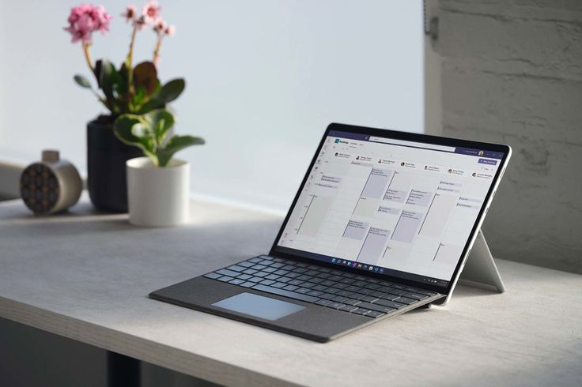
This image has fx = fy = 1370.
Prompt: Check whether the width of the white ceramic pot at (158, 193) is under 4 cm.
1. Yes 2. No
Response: 2

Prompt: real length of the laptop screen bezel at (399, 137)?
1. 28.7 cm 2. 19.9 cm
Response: 1

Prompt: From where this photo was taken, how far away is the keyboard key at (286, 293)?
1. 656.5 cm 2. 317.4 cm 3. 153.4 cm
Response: 3

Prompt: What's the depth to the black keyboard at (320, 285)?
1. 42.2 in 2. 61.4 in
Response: 2

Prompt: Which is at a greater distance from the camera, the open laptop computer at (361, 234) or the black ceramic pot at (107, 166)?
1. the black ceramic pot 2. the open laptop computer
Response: 1

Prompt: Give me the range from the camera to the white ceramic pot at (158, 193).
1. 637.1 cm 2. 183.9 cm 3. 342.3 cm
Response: 2

